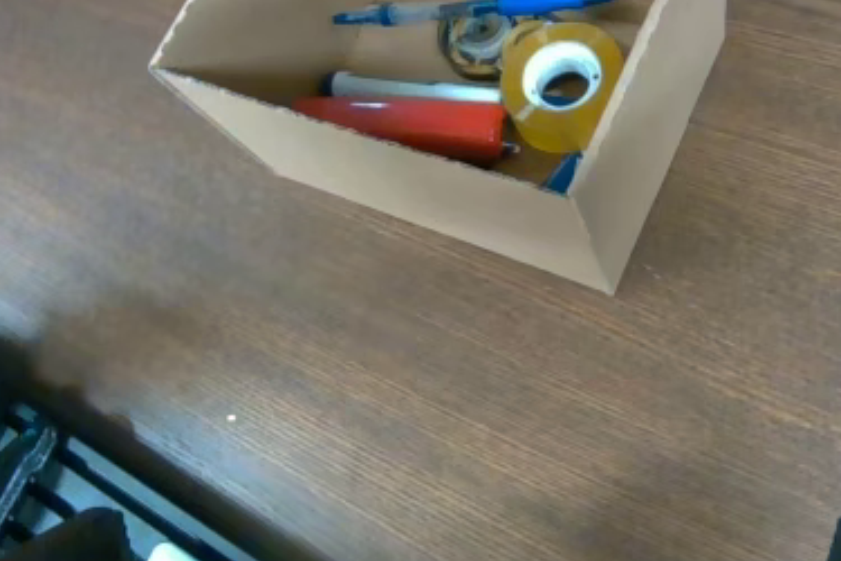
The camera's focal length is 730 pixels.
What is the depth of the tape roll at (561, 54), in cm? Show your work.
Physical span: about 5.8 cm
Edges: (557, 152), (564, 24)
Span in the image = sqrt((564 - 557)^2 + (152 - 24)^2) = 128 px
Distance from the camera = focal length * physical span / span in the image = 730 * 5.8 / 128 = 33.1 cm
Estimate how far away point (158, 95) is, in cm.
43.1
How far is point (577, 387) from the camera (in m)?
0.305
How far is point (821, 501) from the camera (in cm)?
26.6
